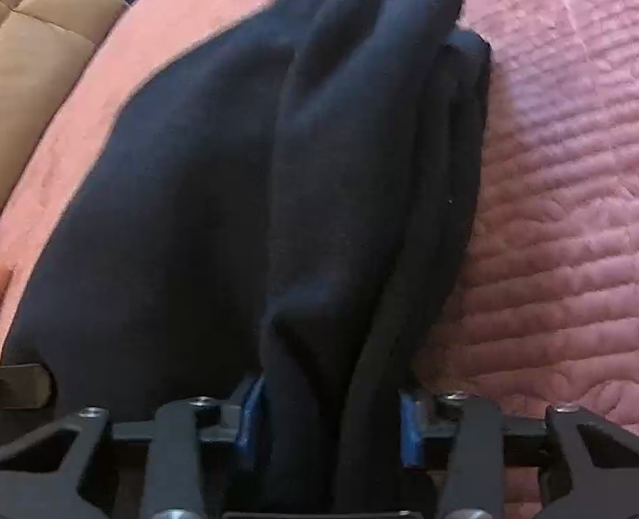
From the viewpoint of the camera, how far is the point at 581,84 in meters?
0.20

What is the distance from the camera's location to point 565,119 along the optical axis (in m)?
0.20

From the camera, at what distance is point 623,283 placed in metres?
0.15

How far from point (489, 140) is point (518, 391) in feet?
0.39

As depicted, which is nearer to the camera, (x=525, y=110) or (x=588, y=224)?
(x=588, y=224)

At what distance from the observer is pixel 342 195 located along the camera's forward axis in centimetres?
13.6

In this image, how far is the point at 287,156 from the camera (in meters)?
0.15

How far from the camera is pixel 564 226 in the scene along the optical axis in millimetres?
178

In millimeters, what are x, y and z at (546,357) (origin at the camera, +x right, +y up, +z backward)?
(79, -34, -160)

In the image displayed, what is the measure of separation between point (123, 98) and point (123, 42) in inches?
19.03

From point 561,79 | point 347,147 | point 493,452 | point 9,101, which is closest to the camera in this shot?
point 493,452

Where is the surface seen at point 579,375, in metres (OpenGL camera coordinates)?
(0.087, -0.039, -0.149)

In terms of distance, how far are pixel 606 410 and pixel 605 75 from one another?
14.9cm

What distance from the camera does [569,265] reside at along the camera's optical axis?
170mm

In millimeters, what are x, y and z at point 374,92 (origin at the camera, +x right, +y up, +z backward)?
(16, 49, -142)

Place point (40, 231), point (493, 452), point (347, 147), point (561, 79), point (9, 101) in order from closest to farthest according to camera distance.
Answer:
point (493, 452)
point (347, 147)
point (561, 79)
point (40, 231)
point (9, 101)

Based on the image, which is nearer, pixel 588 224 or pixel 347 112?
pixel 347 112

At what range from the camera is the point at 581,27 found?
21.4 centimetres

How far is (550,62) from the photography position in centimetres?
21.8

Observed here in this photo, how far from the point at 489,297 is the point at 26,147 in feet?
4.58

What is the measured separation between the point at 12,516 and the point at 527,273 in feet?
0.58

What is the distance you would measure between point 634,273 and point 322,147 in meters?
0.12
